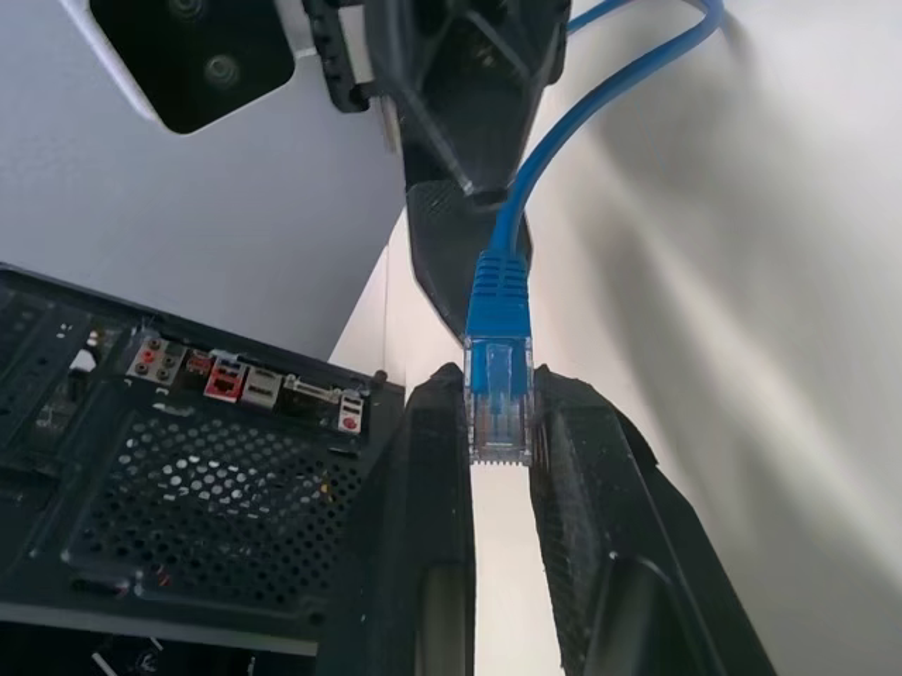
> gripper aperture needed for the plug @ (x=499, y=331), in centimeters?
1.1 cm
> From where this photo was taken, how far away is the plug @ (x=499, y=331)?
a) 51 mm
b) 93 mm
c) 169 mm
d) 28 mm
b)
